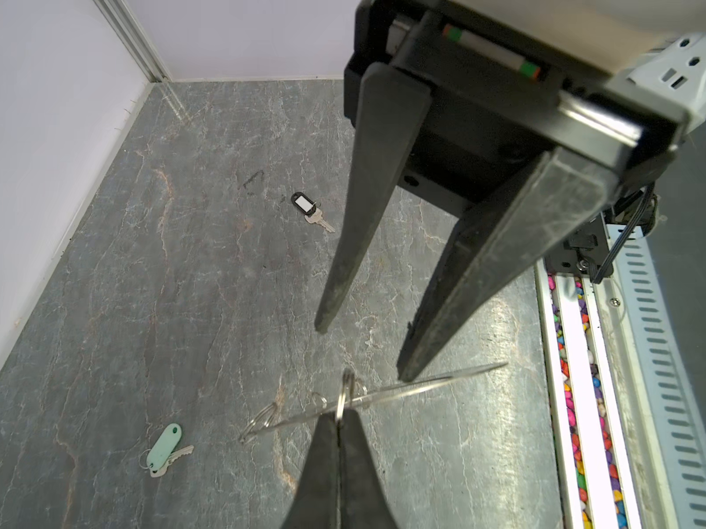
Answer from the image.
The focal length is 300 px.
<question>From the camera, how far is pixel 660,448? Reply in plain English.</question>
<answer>Relative to the camera, pixel 660,448 sits at a depth of 31.9 centimetres.</answer>
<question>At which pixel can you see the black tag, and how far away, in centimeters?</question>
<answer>307,207, 45.6 centimetres</answer>
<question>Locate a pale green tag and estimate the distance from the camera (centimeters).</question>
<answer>163,448, 33.7 centimetres</answer>
